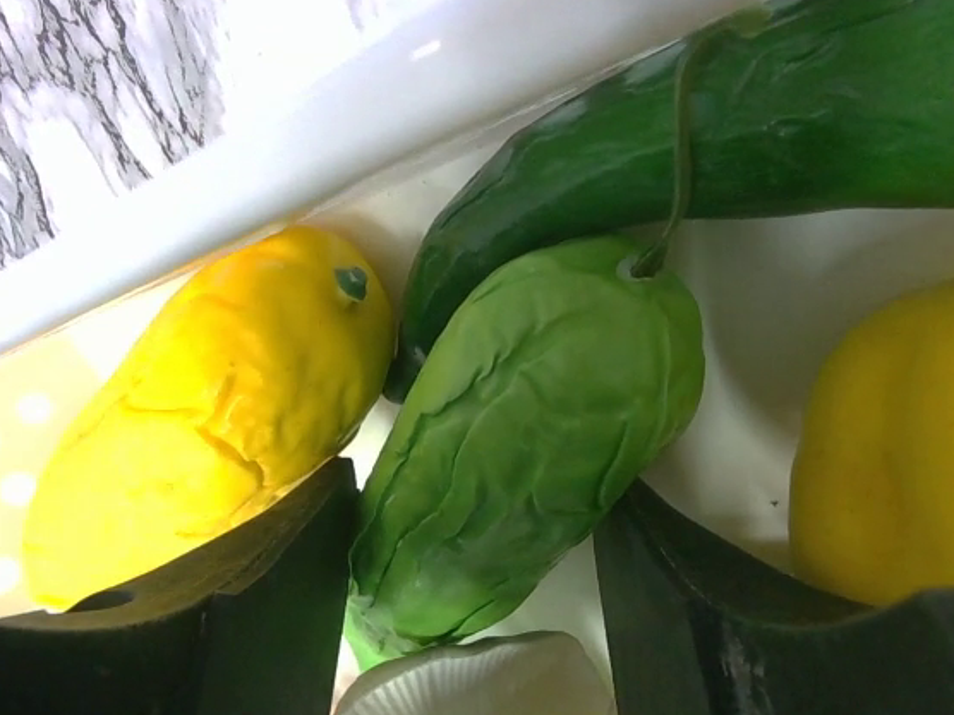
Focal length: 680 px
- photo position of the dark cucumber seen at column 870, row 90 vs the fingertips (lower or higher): higher
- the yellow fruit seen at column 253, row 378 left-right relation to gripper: left
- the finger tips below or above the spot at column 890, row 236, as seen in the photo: below
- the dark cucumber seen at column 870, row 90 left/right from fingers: 0.044 m right
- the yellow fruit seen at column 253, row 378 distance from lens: 0.114 m
